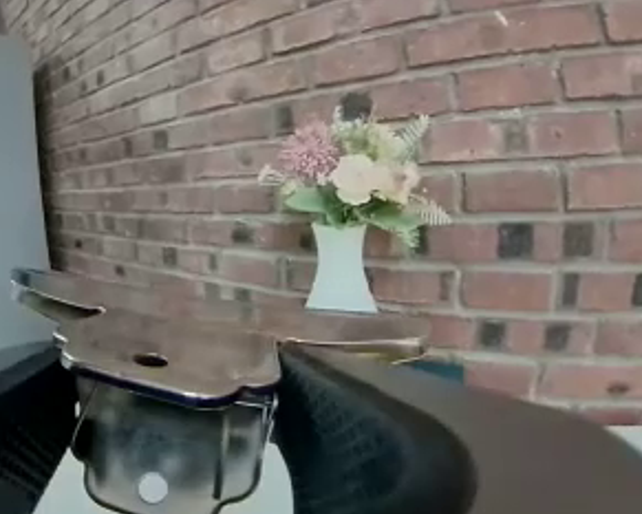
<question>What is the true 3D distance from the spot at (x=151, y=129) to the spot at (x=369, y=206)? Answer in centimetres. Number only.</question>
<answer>46.9</answer>
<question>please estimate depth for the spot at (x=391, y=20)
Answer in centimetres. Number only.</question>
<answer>39.6</answer>
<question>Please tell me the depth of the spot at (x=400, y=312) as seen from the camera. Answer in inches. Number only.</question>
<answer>20.1</answer>
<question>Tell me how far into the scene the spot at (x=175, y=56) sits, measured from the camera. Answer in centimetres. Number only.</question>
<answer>50.3</answer>
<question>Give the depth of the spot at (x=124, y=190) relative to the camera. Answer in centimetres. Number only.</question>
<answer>63.7</answer>
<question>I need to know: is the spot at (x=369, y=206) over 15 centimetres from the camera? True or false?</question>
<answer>True</answer>
